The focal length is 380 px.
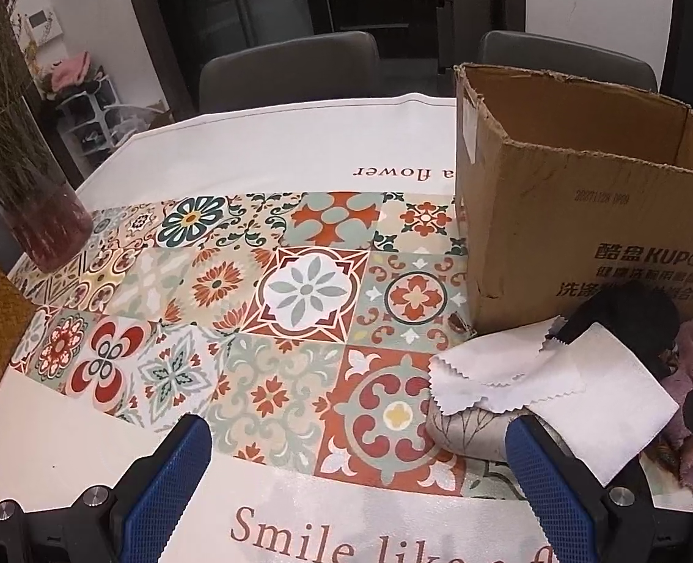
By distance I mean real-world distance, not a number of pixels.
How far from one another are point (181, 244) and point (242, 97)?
42.3 centimetres

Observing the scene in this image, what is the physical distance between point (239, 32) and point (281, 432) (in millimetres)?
1723

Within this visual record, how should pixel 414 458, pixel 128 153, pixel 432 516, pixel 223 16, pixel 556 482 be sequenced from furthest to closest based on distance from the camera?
pixel 223 16, pixel 128 153, pixel 414 458, pixel 432 516, pixel 556 482

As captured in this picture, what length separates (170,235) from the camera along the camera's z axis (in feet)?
1.374

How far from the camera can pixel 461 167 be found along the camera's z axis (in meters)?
0.282

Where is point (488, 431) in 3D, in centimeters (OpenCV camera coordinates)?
(7.6, 7.9, 18.0)

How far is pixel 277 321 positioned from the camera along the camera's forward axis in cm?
30.3

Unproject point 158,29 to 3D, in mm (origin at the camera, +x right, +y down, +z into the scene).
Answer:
(-869, -1187, 1294)

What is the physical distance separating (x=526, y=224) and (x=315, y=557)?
8.80 inches

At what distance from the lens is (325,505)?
0.201 meters

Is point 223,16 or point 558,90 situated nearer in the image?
point 558,90

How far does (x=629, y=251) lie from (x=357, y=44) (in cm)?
60.1

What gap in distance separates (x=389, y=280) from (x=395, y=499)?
0.177 metres

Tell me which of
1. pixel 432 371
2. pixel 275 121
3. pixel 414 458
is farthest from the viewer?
pixel 275 121

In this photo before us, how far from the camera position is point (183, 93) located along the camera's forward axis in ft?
5.167

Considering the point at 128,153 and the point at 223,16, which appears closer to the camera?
the point at 128,153

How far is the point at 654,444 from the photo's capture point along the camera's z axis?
0.558 feet

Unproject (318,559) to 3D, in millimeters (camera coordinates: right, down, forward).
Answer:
(-18, 163, 178)

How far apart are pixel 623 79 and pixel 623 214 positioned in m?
0.605

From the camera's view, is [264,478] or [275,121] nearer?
[264,478]

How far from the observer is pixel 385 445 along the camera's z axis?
0.222 m

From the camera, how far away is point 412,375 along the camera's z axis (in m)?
0.252

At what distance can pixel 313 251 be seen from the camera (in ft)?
1.145
